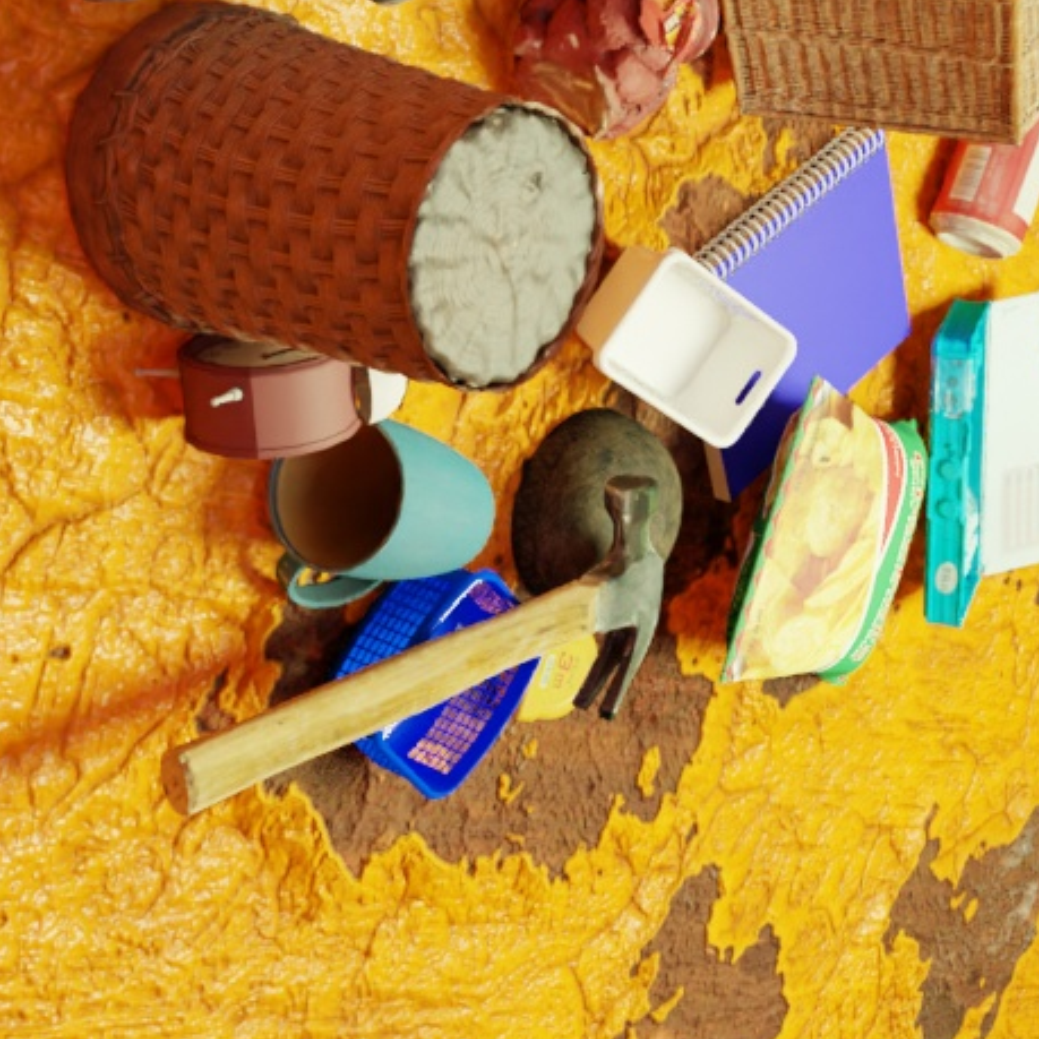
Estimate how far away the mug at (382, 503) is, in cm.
106.4
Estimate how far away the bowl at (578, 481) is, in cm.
122.2
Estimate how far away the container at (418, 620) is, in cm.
112.9
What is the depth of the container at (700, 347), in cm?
120.8
